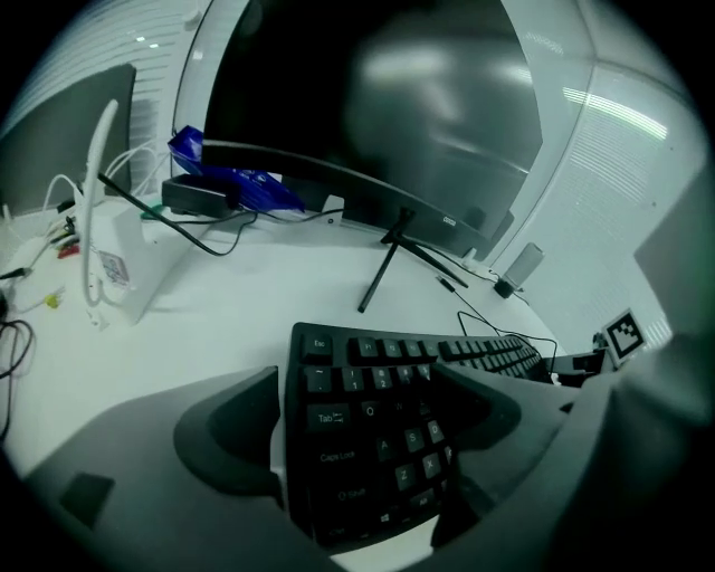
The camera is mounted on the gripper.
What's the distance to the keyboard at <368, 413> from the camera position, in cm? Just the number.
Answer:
8.4
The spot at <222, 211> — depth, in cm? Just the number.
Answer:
14.7
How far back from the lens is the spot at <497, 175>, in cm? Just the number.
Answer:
22.9
